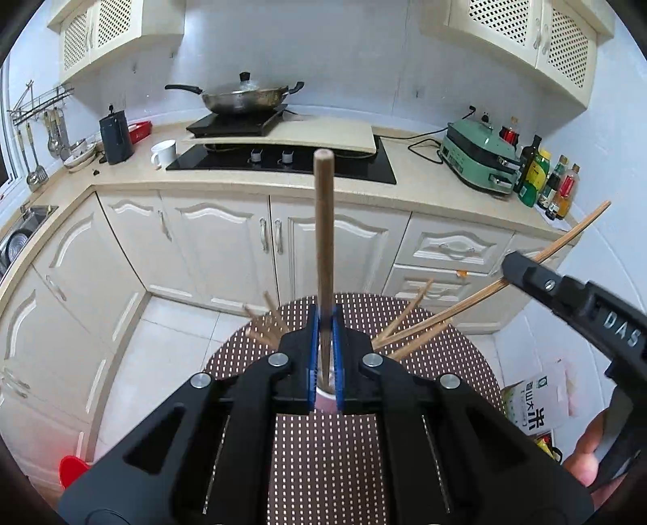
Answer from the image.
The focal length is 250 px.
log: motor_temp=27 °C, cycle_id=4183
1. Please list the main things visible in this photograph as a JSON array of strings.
["gripper", "wooden sticks", "round table with a brown white-dotted cover", "pan with a lid", "black cooktop", "green appliance", "bottles", "white mug", "black pitcher", "hanging utensils", "white cabinets", "sink", "hand"]
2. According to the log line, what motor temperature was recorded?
The recorded motor temperature was 27 °C.
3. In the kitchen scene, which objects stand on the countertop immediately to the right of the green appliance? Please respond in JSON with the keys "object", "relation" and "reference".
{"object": "bottles", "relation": "next to", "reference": "green appliance"}
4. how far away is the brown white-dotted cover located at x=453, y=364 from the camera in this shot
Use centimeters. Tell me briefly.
The brown white-dotted cover located at x=453, y=364 sits about 38.7 centimeters away.
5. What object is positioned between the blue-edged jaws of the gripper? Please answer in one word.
Stick
